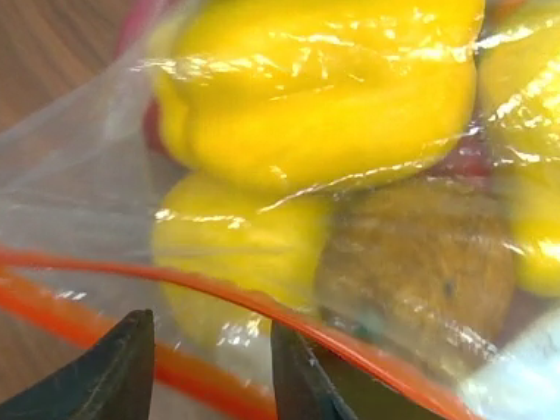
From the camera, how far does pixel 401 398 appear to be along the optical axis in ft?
0.291

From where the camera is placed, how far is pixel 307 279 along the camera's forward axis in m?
0.171

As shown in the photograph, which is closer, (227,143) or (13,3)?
(227,143)

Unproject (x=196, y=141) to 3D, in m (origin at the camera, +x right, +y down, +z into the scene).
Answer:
(-0.024, -0.019, 0.166)

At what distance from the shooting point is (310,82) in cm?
16.0

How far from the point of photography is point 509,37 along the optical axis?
0.541 ft

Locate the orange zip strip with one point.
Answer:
(212, 384)

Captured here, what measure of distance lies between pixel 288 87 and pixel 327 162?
23 mm

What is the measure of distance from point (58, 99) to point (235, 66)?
0.499ft

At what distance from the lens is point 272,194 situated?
169 mm

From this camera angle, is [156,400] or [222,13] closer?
[222,13]

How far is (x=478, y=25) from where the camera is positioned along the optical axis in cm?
16.6

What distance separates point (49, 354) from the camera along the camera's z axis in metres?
0.248

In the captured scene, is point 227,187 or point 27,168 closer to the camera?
point 227,187

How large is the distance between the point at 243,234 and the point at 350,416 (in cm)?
10.0

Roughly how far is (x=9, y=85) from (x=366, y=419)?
10.33 inches

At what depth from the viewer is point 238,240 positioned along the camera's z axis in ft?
0.570

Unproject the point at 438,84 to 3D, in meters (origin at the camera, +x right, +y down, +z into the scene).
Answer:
(0.042, -0.033, 0.163)
